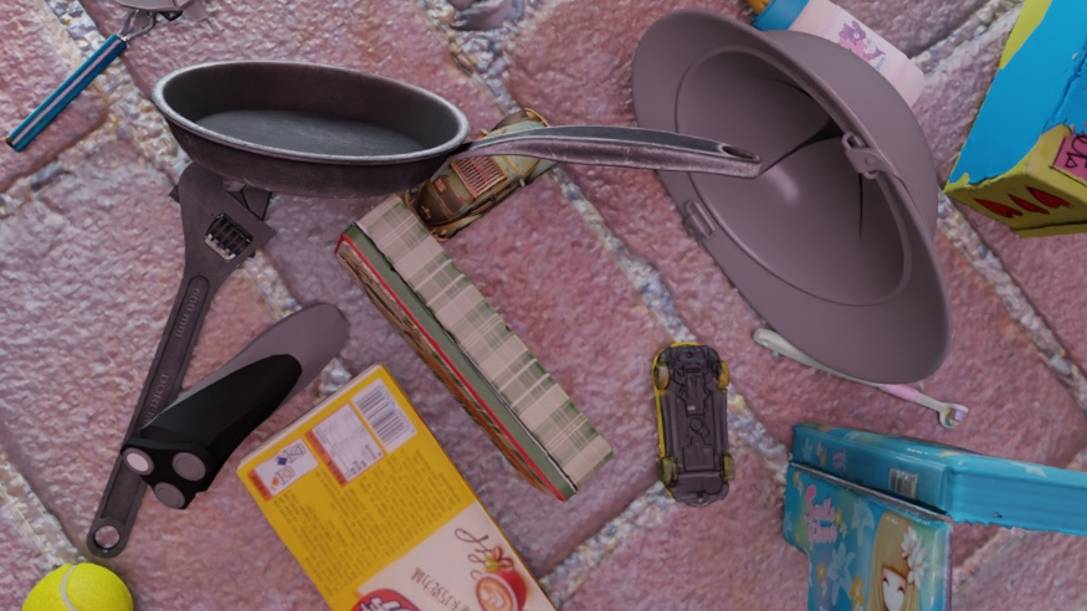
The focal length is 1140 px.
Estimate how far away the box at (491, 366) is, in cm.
70.0
